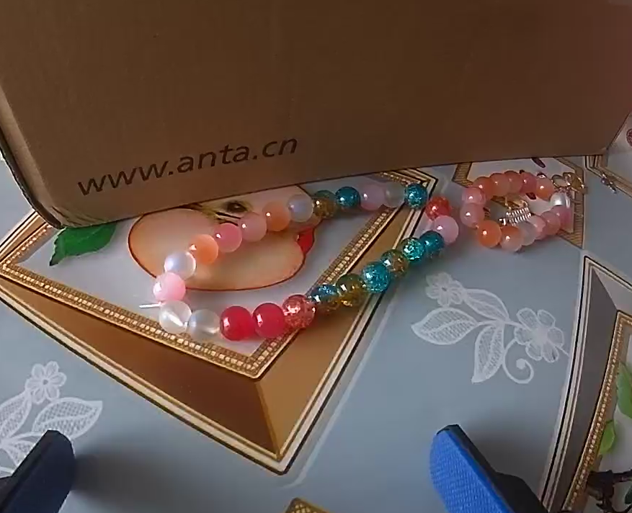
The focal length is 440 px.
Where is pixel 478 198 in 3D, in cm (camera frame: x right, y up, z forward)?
(6.6, 2.4, 16.9)

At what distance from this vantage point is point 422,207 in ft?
0.565

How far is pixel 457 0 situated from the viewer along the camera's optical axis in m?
0.121

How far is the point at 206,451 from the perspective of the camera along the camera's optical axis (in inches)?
4.20

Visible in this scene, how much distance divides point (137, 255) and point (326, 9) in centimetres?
10.1

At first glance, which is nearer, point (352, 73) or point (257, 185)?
point (352, 73)

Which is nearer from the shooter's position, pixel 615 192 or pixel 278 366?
pixel 278 366

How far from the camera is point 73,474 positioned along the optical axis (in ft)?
0.306

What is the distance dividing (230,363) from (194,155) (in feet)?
0.227

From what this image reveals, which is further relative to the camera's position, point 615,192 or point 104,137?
point 615,192

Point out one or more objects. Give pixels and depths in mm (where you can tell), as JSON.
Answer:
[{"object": "pink-orange bead bracelet", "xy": [512, 210]}, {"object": "brown cardboard box", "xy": [285, 49], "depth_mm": 120}, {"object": "table", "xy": [176, 431], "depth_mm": 109}, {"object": "multicoloured bead necklace", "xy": [300, 266]}]

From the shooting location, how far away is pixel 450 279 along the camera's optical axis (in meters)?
0.152

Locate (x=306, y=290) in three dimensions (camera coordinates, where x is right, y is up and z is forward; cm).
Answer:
(-0.3, -1.1, 14.2)

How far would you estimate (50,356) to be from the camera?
4.58 inches

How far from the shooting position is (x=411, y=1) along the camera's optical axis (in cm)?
11.8

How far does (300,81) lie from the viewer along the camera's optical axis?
0.432 feet

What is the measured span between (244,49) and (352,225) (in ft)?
0.242

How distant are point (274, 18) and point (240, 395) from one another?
0.106m
